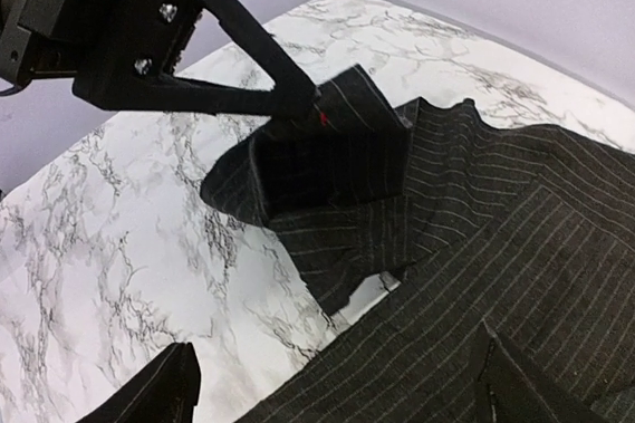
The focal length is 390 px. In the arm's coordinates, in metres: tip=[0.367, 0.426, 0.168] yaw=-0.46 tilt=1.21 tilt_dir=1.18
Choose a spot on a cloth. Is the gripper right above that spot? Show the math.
Cloth: at (547, 234)
Going straight down, the gripper lands at: (372, 415)
Gap right in the image ≈ 0.141 m
Gap up in the image ≈ 0.107 m
Image right, in the arm's axes = (cos(yaw), sin(yaw)) = (cos(-0.46), sin(-0.46)) = (0.896, -0.444)
Image up, in the arm's axes = (-sin(yaw), cos(yaw)) = (0.444, 0.896)
Move = gap right × image right + gap up × image up = 0.141 × (0.896, -0.444) + 0.107 × (0.444, 0.896) = (0.174, 0.033) m
New position = tip + move = (0.367, 0.426) + (0.174, 0.033) = (0.541, 0.459) m
Length of the move = √(0.174² + 0.033²) = 0.177 m
Lined up (within 0.02 m)? 0.177 ≥ 0.02, so no
